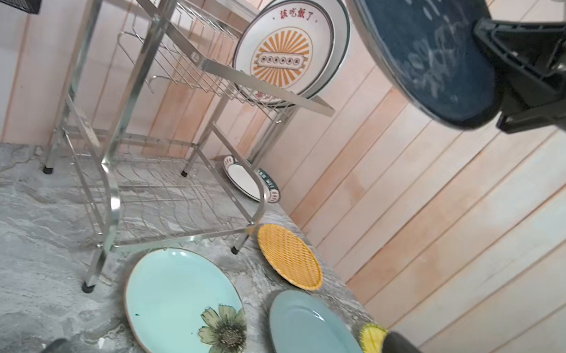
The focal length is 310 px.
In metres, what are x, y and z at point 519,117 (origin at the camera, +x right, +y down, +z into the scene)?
(0.199, -0.048, 0.310)

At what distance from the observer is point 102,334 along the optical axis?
351 mm

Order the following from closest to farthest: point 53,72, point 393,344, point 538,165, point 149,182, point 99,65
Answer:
point 393,344 < point 53,72 < point 99,65 < point 149,182 < point 538,165

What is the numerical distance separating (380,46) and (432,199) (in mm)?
679

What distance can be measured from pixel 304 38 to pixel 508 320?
0.675 meters

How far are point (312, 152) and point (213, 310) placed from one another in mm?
581

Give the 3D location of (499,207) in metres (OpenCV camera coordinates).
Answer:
(0.442, 0.060, 0.745)

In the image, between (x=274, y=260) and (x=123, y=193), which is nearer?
(x=123, y=193)

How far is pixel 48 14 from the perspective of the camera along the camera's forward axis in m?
0.423

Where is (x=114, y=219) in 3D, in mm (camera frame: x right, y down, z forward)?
(-199, 48, 337)

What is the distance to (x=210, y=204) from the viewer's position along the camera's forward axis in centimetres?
70.1

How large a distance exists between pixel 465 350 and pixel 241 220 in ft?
1.818

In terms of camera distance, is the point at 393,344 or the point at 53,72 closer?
the point at 393,344

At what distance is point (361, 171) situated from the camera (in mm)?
888

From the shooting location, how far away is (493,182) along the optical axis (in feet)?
2.468

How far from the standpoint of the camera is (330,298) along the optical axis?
2.364ft

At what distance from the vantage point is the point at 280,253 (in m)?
0.712

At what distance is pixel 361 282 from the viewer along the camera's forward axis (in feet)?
2.874

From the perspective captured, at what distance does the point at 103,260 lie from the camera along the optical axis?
1.174 ft

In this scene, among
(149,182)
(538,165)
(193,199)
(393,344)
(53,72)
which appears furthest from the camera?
(538,165)

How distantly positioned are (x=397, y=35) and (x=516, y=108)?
0.497 ft

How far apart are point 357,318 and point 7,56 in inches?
32.09

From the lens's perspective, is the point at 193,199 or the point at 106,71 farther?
the point at 193,199
